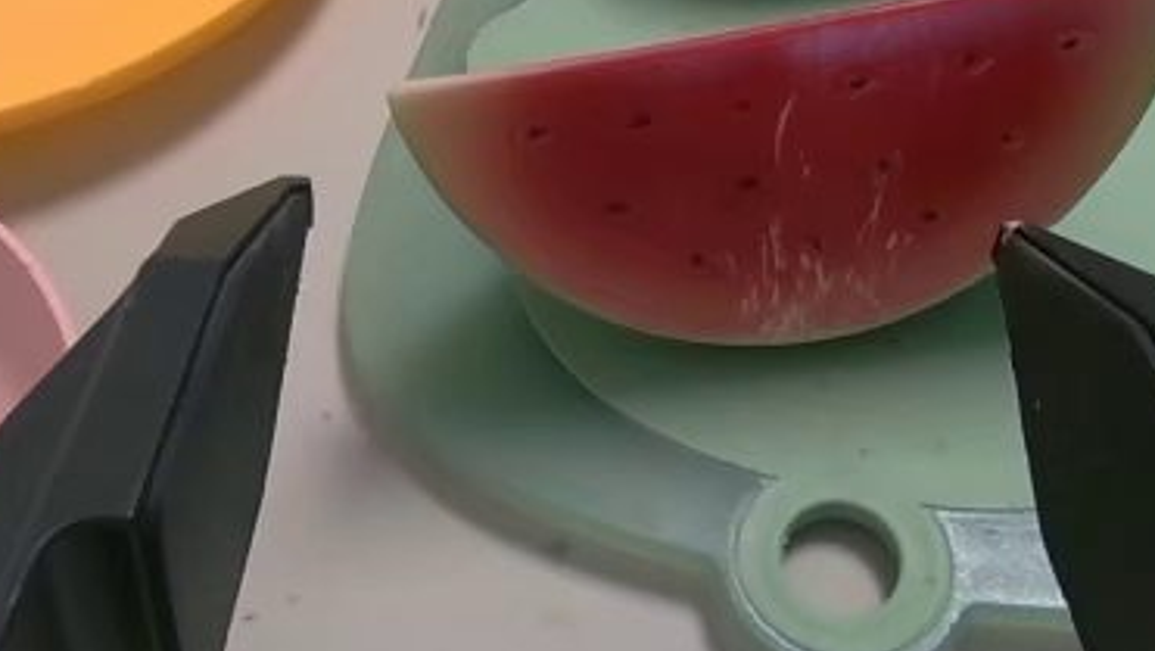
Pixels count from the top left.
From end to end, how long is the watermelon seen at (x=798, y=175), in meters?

About 0.099 meters.

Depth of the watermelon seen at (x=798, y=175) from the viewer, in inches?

About 7.1 inches.

